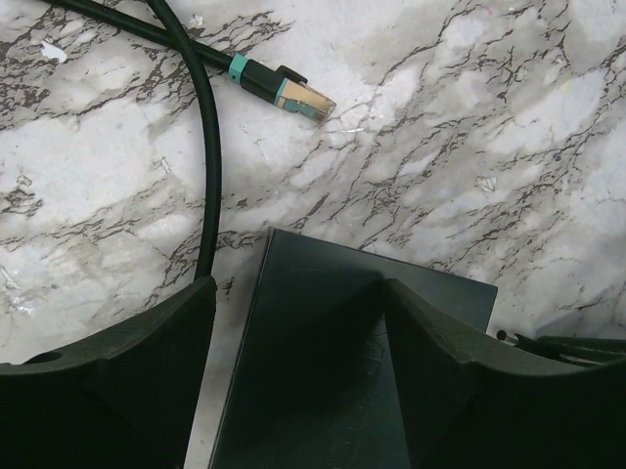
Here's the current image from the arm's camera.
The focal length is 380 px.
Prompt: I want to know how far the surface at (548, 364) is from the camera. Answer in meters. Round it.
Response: Roughly 0.07 meters.

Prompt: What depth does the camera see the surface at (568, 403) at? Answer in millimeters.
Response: Roughly 46 millimeters.

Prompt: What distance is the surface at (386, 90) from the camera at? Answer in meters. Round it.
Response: Roughly 0.17 meters.

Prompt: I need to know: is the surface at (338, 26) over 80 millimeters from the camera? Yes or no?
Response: Yes.

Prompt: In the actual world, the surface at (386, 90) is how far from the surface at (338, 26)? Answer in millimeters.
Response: Roughly 34 millimeters.

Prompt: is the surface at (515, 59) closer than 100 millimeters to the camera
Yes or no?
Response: No.

